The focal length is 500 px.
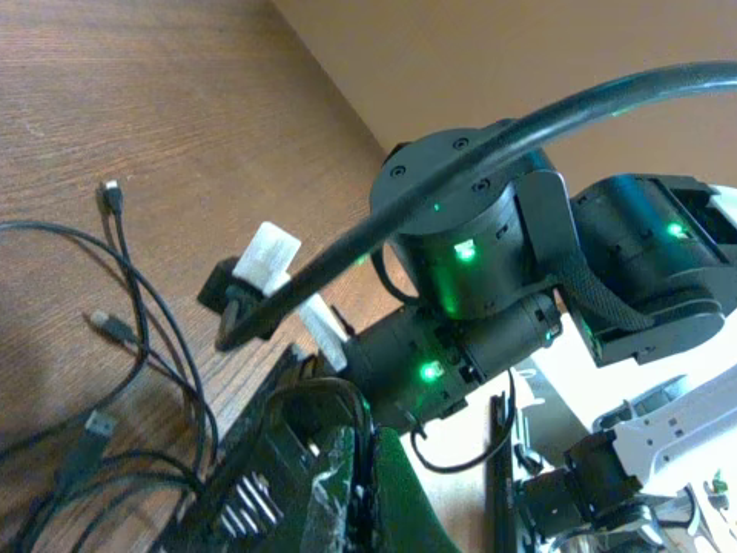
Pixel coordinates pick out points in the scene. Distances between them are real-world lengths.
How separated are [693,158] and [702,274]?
0.730 metres

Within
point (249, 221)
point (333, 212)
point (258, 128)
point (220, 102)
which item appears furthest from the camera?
point (333, 212)

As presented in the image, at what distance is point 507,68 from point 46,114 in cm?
71.0

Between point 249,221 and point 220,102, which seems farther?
point 220,102

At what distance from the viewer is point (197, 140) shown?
47.4 cm

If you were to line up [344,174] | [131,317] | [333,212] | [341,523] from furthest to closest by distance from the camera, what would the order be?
[344,174] → [333,212] → [131,317] → [341,523]

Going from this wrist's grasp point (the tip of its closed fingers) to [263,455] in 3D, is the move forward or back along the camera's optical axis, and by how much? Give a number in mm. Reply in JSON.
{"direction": "forward", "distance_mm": 104}

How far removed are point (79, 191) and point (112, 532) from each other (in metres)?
0.214

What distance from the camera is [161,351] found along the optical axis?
0.317 meters

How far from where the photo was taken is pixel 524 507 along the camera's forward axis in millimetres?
538

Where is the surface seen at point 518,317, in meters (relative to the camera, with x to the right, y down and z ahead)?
(0.070, 0.019, 0.232)

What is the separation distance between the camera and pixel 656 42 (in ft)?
2.471

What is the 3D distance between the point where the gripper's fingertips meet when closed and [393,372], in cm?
14.3

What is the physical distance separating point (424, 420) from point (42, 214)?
0.255 m

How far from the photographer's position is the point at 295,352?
0.325 m

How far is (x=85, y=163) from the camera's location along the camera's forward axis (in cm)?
34.8

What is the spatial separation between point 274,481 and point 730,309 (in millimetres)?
215

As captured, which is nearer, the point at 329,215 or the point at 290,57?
the point at 329,215

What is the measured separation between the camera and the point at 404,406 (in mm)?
239

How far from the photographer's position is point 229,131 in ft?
1.740

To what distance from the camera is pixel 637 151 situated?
2.682 feet

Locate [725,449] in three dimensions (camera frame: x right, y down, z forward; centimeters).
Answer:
(30.3, 14.7, 41.6)

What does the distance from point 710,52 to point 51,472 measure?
0.937 metres

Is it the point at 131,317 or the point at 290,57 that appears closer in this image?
the point at 131,317

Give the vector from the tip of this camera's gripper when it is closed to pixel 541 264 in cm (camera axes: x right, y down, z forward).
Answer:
(7.3, -3.9, 11.6)

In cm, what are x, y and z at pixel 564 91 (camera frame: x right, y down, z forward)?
(32.5, -30.7, 82.1)

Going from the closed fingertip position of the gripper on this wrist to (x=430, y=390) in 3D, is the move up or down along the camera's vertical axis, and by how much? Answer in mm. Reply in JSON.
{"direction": "down", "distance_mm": 21}
